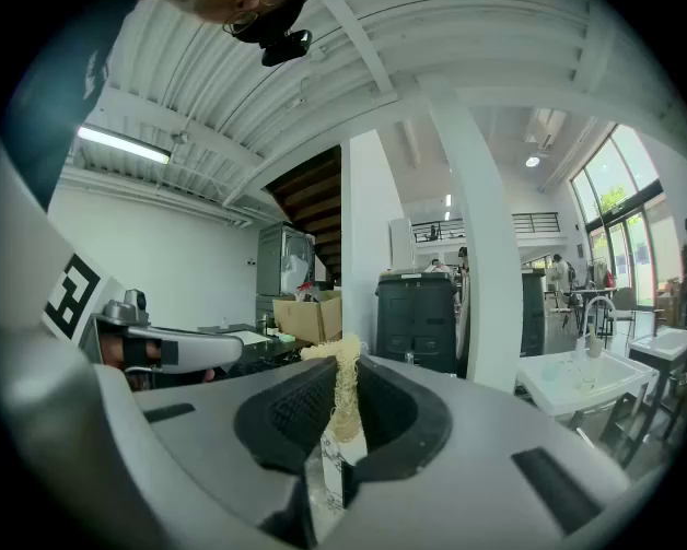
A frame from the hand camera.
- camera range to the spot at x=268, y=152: 166 cm.
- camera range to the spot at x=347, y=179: 131 cm.
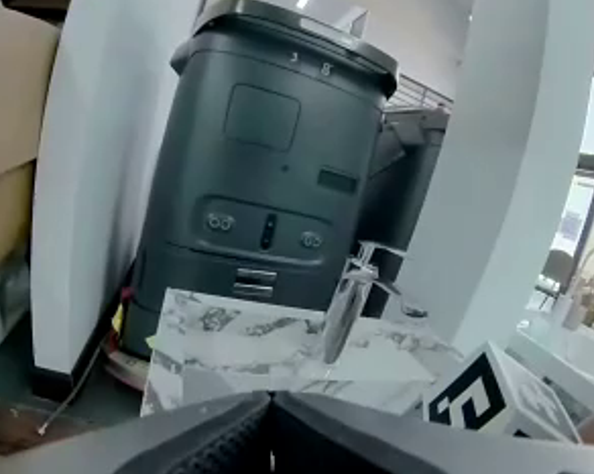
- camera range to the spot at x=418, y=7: 456 cm.
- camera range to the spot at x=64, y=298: 55 cm.
